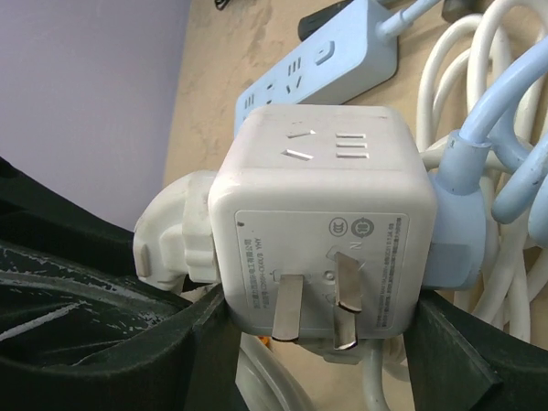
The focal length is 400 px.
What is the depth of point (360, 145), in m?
0.107
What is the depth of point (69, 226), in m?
0.129
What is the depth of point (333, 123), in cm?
11.8
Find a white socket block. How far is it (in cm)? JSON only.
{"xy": [320, 192], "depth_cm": 9.3}
